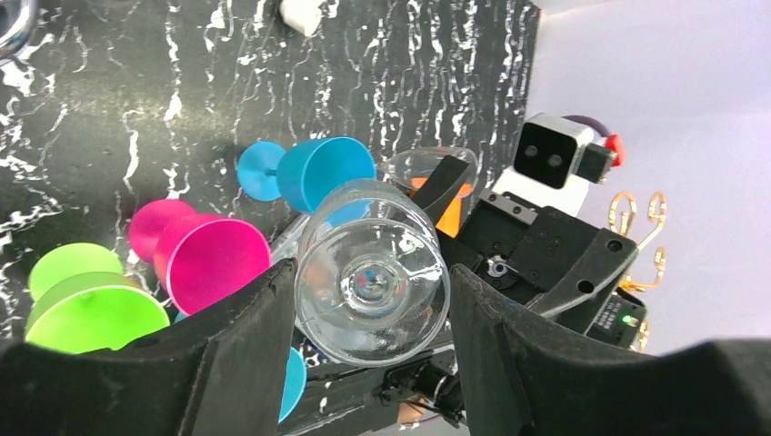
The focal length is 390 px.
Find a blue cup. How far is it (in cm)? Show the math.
Pixel: (295, 379)
Edges: (290, 412), (299, 353)
Apparent span = sqrt((299 - 290)^2 + (412 - 353)^2) = 60 px
Actual span ≈ 5.8 cm
Distance from the camera = focal length * actual span / apparent span = 390 * 5.8 / 60 = 37.7 cm
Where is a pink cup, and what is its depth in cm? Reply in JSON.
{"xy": [210, 250], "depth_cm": 38.1}
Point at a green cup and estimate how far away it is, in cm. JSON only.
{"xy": [68, 317], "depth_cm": 26.6}
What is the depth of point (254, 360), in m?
0.092
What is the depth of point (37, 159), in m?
0.349
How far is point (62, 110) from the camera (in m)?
0.355
